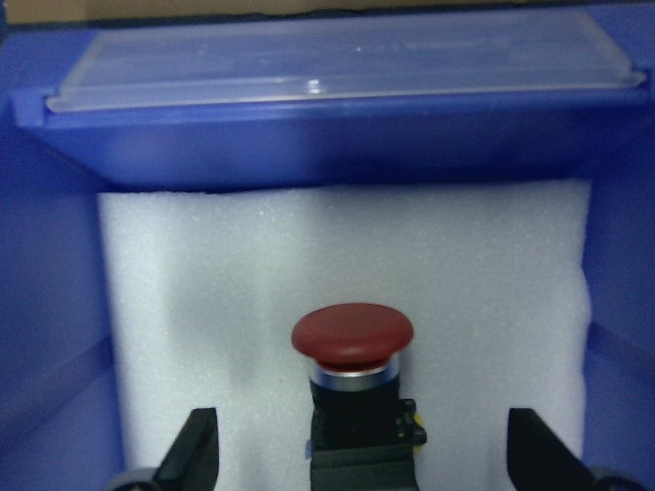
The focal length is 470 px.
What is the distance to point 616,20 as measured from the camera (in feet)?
0.445

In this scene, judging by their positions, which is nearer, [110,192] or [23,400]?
[23,400]

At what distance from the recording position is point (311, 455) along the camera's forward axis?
0.491 ft

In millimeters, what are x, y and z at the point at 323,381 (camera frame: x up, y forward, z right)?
(-41, 144, -2)

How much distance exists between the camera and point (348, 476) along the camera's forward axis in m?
0.148

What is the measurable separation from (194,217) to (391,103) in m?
0.079

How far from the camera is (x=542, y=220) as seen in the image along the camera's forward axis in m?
0.164

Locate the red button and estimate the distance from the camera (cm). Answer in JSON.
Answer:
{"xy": [353, 339], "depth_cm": 14.0}

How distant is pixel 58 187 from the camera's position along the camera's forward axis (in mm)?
143

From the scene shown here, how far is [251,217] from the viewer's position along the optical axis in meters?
0.165

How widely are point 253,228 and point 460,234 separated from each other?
7.2 centimetres

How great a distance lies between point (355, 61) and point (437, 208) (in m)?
0.058

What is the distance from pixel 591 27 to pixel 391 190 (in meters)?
0.074

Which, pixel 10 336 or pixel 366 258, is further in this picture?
pixel 366 258

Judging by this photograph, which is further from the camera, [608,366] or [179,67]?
[608,366]

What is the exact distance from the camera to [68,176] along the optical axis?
0.147 metres

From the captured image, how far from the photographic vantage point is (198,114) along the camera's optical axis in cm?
12.7

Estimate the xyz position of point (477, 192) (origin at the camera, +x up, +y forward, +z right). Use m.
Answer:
(0.019, 0.163, 0.050)
